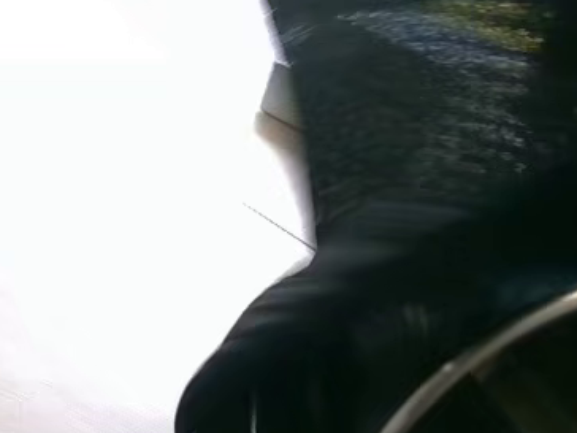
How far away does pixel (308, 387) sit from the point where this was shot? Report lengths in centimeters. That's 6.3 cm.
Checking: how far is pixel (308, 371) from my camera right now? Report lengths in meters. Approximately 0.064 m.
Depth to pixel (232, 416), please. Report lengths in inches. Approximately 2.5 in.
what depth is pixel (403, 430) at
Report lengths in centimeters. Roughly 6.5 cm from the viewpoint.
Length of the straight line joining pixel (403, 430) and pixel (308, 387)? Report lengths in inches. About 0.5 in, straight-line.
